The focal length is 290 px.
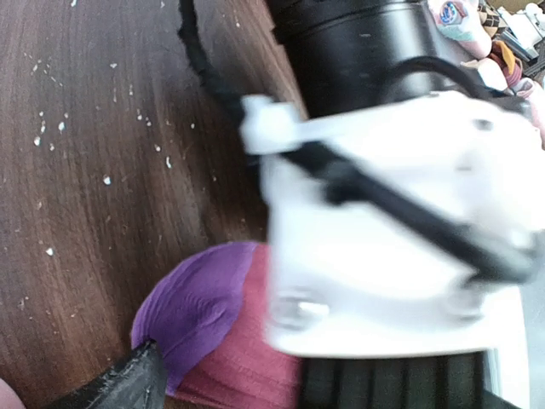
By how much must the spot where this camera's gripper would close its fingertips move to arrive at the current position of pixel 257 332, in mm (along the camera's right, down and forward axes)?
(-10, -4, 18)

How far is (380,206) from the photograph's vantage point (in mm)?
42

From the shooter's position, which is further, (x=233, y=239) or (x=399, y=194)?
(x=233, y=239)

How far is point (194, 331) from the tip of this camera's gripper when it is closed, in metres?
0.038

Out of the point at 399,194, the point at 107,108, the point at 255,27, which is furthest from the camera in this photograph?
the point at 255,27

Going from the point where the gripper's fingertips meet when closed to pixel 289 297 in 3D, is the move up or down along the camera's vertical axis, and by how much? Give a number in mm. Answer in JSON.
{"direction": "up", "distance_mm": 39}

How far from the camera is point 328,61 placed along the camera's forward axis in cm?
7.8

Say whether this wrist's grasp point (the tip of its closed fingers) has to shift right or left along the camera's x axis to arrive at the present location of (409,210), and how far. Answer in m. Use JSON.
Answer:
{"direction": "right", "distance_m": 0.018}

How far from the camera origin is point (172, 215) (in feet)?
0.399

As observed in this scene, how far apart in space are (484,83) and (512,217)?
350mm

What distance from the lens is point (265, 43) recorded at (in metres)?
0.167

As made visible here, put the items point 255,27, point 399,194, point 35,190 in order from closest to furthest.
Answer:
point 399,194
point 35,190
point 255,27

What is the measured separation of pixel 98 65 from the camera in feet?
0.401

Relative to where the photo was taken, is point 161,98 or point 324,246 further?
point 161,98

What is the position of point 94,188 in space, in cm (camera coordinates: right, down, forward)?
(-8.3, -1.1, 11.0)

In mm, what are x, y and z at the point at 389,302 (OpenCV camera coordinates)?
(16, 13, 38)

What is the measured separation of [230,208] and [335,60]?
0.081m

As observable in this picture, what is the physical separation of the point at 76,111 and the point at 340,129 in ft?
0.446

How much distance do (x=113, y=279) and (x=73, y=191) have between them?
44 millimetres

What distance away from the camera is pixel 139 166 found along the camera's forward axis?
12.1cm

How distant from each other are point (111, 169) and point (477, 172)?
0.439ft

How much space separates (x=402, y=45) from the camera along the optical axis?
0.069 meters

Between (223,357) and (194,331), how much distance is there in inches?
0.65

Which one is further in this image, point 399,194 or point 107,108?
point 107,108

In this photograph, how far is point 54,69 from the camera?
0.366ft

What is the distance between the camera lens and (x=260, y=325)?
11.1 centimetres

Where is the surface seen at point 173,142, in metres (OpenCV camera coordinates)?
(-0.051, -0.034, 0.129)
